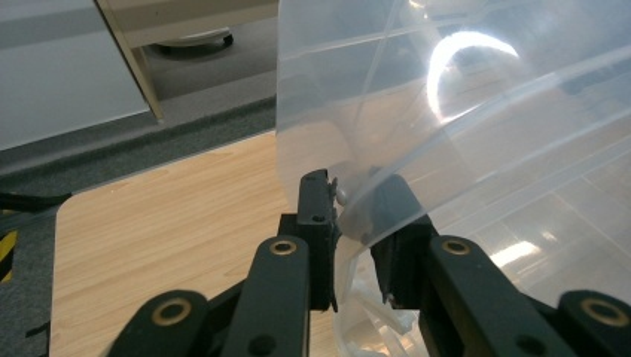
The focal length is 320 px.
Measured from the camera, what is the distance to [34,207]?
41.78 inches

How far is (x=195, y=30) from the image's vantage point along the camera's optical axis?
1216mm

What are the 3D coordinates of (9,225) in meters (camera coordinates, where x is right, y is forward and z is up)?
(-1.017, 1.065, -0.155)

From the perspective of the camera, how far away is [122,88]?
1.23 m

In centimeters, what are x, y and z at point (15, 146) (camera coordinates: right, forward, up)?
(-111.7, 119.2, 12.0)

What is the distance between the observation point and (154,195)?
1.296 feet

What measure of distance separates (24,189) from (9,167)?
0.14 metres

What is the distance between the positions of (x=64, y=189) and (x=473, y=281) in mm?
1444

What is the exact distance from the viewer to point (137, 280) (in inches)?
12.84

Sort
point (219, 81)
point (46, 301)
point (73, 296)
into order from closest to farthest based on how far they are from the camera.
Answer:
1. point (73, 296)
2. point (46, 301)
3. point (219, 81)

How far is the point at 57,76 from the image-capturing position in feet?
3.60

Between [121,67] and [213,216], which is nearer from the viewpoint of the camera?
[213,216]

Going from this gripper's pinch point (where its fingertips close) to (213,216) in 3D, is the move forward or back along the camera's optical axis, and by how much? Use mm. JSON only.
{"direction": "forward", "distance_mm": 262}

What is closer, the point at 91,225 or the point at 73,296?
the point at 73,296

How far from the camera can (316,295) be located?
8.2cm

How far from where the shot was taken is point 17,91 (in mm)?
1079

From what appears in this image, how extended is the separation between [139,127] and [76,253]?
115.5 centimetres

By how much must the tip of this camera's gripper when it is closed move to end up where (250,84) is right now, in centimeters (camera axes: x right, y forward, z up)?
(-32.3, 143.7, 46.2)

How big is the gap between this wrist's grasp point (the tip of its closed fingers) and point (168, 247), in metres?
0.30

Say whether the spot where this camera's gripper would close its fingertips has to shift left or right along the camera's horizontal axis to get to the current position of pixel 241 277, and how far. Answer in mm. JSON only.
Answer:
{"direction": "left", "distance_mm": 85}

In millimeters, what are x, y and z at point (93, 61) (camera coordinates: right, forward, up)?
(-778, 1116, 408)

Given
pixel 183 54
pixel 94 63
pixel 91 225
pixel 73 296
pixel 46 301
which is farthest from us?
pixel 183 54

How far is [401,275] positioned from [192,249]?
1.030ft

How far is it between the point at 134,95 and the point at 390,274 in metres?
1.44

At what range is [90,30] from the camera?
3.441 feet

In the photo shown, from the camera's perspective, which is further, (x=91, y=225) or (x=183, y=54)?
(x=183, y=54)

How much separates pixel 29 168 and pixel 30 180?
67 millimetres
